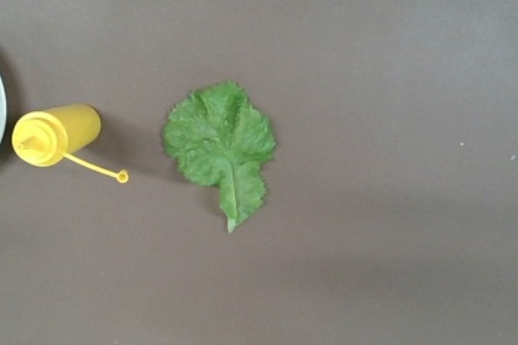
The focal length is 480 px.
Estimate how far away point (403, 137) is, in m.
0.548
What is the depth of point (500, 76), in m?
0.531
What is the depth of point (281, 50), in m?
0.524
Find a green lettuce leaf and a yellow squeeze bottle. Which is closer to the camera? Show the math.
Green lettuce leaf: pixel (218, 139), depth ≈ 53.1 cm
Yellow squeeze bottle: pixel (45, 136), depth ≈ 40.0 cm
Depths: 40.0 < 53.1
Answer: yellow squeeze bottle
